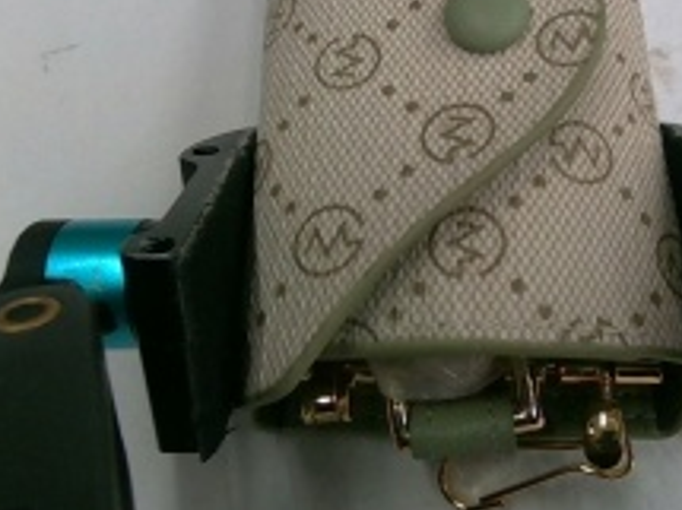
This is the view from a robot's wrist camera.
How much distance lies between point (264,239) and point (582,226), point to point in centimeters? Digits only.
3.6

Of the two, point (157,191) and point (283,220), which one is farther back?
point (157,191)

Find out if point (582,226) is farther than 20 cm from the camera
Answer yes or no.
no

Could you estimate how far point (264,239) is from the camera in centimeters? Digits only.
8.1

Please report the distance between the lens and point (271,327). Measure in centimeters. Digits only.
7.8

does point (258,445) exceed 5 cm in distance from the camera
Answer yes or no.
yes

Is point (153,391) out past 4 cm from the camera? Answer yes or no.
yes

